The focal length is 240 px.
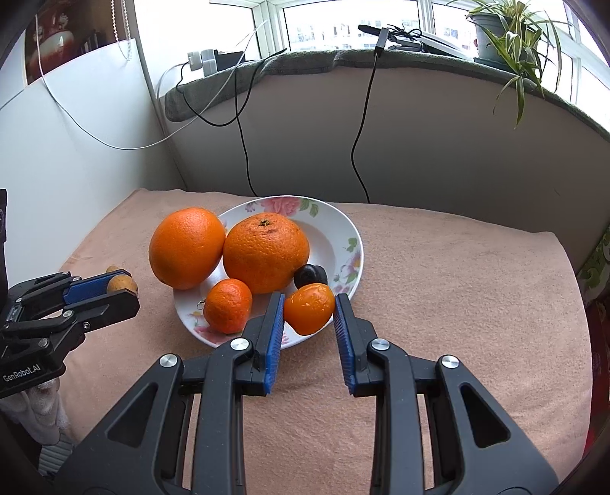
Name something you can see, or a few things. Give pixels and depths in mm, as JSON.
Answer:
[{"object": "floral white plate", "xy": [336, 232], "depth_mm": 223}, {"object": "dark plum", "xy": [310, 275], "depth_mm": 176}, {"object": "small mandarin", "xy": [309, 313], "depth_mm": 109}]

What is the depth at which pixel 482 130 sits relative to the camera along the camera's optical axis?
26.4 centimetres

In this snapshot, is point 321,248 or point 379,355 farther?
point 321,248

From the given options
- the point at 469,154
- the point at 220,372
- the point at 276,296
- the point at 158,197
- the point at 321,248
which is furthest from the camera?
the point at 158,197

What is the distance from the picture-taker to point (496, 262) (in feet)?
0.621

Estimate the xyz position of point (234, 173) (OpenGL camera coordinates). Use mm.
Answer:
(-163, 152, -499)

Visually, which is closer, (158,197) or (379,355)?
(379,355)

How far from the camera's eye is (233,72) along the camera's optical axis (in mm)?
338

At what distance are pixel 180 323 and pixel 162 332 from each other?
0.078ft

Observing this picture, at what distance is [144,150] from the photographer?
1.489 feet

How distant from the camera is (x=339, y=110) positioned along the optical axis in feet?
1.098

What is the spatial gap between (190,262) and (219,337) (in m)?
0.061

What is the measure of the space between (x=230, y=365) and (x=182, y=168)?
0.636 metres

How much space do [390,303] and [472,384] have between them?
5.40 inches

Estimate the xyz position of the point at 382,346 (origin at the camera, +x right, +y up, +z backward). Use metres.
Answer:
(0.028, -0.039, -0.077)

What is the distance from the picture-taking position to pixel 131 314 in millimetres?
111

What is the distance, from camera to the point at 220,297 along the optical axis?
15.1 cm

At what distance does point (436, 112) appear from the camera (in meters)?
0.281
